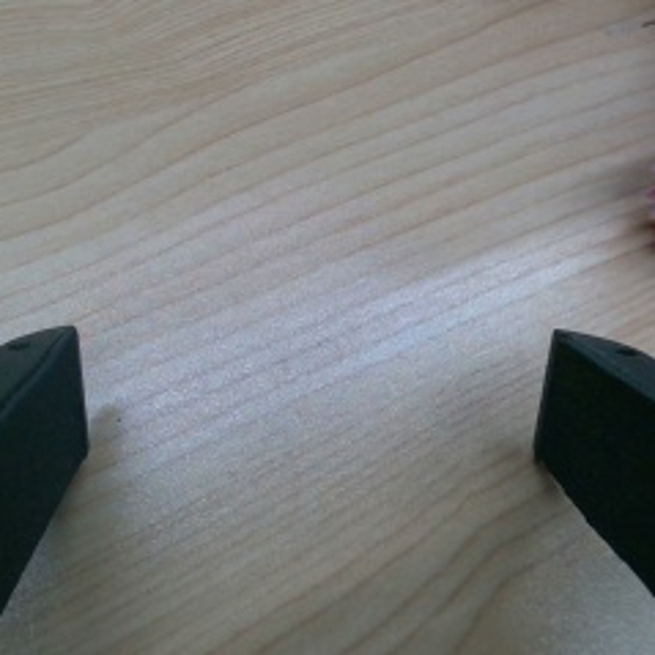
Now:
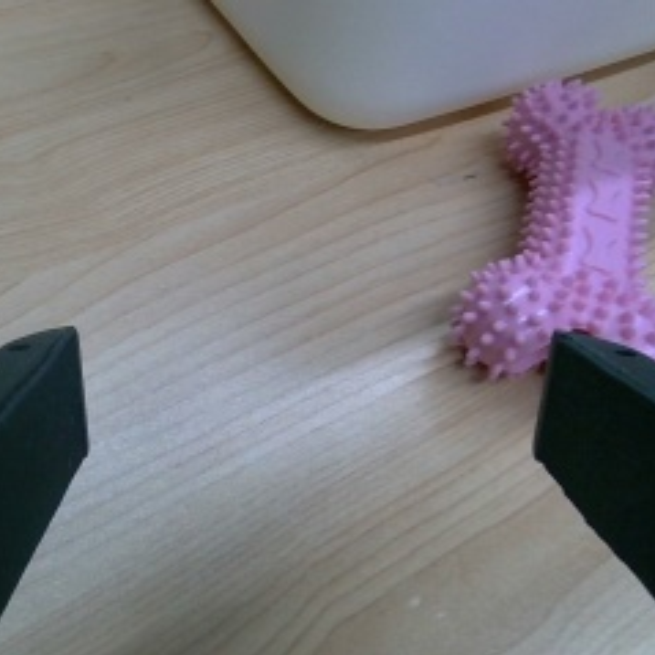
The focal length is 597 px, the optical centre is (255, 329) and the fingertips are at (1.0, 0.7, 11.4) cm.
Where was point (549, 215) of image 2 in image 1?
out of view
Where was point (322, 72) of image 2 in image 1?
out of view
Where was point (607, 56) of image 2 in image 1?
out of view
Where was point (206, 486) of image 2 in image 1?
[323, 387]
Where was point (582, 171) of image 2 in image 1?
out of view
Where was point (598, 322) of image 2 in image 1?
out of view
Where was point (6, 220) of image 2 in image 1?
[66, 68]
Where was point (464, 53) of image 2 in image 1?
out of view
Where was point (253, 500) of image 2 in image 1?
[386, 407]
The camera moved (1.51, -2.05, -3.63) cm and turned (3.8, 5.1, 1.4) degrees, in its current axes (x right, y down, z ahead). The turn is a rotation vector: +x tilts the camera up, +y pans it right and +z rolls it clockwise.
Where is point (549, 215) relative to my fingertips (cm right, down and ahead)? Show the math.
Match in image 1: out of view, so can't triangulate
Depth by eye ≈ 17.2 cm
Right of the camera = (x - centre x) * depth / focal length = (549 - 255) * 17.2 / 597 = 8.5 cm
Down from the camera = (y - centre y) * depth / focal length = (215 - 329) * 17.2 / 597 = -3.3 cm
From the fingertips = (right, down, depth) - fingertips = (8.5, -3.3, 17.2) - (1.0, 0.7, 11.4) = (7.5, -4.0, 5.8) cm
Between the fingers? no
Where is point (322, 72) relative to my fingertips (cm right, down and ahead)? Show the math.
Match in image 1: out of view, so can't triangulate
Depth by eye ≈ 19.3 cm
Right of the camera = (x - centre x) * depth / focal length = (322 - 255) * 19.3 / 597 = 2.2 cm
Down from the camera = (y - centre y) * depth / focal length = (72 - 329) * 19.3 / 597 = -8.3 cm
From the fingertips = (right, down, depth) - fingertips = (2.2, -8.3, 19.3) - (1.0, 0.7, 11.4) = (1.2, -9.0, 7.9) cm
Between the fingers? no
